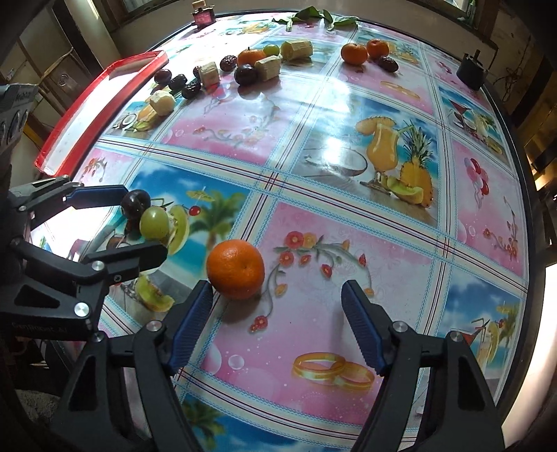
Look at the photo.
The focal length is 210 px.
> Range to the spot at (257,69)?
18.9 cm
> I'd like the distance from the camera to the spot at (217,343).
11.7 cm
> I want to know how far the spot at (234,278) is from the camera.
11.0 cm
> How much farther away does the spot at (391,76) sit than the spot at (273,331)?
8.1 cm
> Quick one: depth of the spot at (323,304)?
12.6 cm
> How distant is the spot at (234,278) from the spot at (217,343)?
4.9 cm
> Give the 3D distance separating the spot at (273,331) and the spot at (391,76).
32.1 cm
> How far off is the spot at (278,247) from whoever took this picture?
14.1 cm
